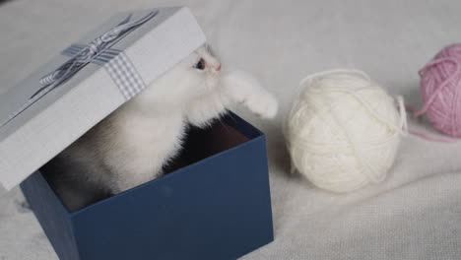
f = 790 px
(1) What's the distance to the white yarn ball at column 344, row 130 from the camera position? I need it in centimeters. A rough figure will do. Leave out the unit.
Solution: 60
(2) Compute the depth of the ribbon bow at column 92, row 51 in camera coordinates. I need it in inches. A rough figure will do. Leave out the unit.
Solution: 21
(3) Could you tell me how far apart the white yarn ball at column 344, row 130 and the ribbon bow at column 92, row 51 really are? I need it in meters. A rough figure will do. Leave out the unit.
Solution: 0.20
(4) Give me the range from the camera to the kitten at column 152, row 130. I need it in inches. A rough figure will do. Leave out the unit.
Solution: 22
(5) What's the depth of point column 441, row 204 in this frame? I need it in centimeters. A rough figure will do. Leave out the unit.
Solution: 61
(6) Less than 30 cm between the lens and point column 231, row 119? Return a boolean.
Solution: false
